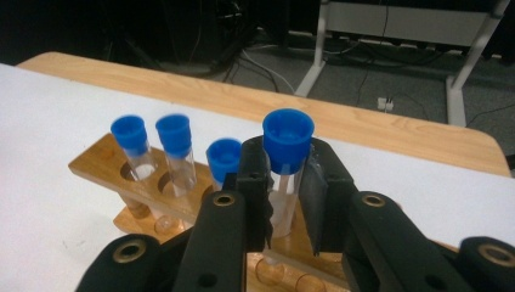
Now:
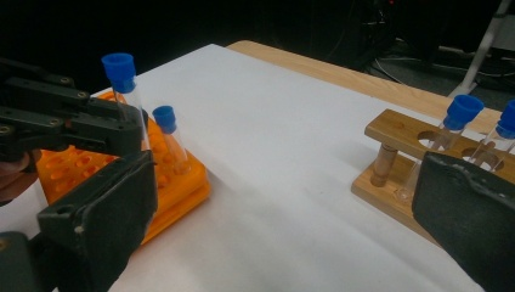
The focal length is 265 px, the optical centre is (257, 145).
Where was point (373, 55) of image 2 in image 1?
[238, 46]
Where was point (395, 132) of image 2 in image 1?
[98, 165]
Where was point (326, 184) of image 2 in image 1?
[92, 228]
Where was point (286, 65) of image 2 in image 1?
[93, 77]
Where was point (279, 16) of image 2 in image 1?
[129, 16]
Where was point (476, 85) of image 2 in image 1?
[325, 63]
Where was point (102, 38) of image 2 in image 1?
out of view
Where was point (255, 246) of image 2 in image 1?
out of view
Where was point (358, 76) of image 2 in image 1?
[172, 79]
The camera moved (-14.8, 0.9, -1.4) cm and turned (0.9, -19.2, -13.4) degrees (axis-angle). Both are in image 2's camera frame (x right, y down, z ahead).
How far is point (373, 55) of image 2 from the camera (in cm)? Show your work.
Same point in image 1: (238, 46)
Lens distortion: small
Corrected for the turn = (238, 46) rotated by (-0.9, 19.2, 13.4) degrees = (352, 55)
Shift in x = 352 − 373 = -21 px
Pixels from centre = 352 − 257 = 95 px
Depth = (focal length × move right − pixels from centre × move ahead) ÷ shift = (265 × (-14.8) − 95 × (-1.4)) ÷ (-21) = (-3922 − (-133)) ÷ (-21) = -3789 ÷ (-21) = 180.4 cm
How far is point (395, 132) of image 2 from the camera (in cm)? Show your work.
Same point in image 1: (98, 165)
Lens distortion: small
Corrected for the turn = (98, 165) rotated by (-0.9, 19.2, 13.4) degrees = (200, 143)
Shift in x = 200 − 395 = -195 px
Pixels from centre = 200 − 257 = -57 px
Depth = (focal length × move right − pixels from centre × move ahead) ÷ shift = (265 × (-14.8) − (-57) × (-1.4)) ÷ (-195) = (-3922 − 79.8) ÷ (-195) = -4001.8 ÷ (-195) = 20.5 cm
